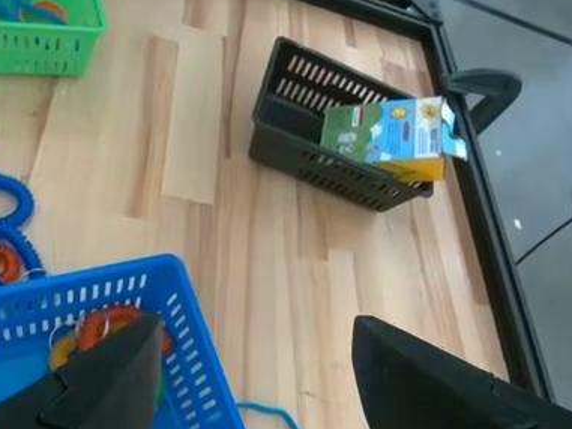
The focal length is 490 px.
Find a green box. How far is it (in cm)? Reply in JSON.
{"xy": [0, 45], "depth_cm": 34.6}
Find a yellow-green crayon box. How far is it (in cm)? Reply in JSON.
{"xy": [394, 135], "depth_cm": 38.7}
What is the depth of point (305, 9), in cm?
55.1
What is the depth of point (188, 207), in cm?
37.0
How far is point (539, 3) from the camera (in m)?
2.880
